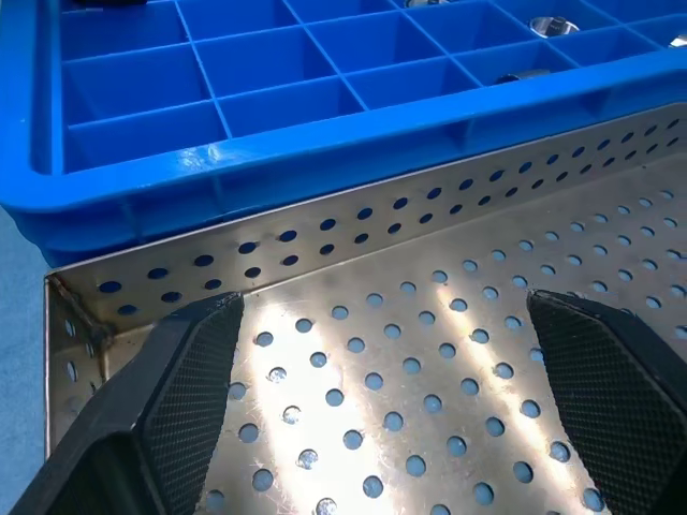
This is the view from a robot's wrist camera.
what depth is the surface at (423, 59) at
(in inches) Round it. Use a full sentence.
The estimated depth of the surface at (423, 59) from the camera is 8in.
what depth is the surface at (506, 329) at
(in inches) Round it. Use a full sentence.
The estimated depth of the surface at (506, 329) from the camera is 7in.
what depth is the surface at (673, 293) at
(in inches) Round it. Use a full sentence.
The estimated depth of the surface at (673, 293) from the camera is 7in.
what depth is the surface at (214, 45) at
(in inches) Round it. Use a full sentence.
The estimated depth of the surface at (214, 45) from the camera is 8in.
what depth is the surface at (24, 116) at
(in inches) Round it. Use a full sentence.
The estimated depth of the surface at (24, 116) from the camera is 6in.
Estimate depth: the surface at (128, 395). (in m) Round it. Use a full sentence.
The camera sees the surface at (128, 395) at a depth of 0.06m.
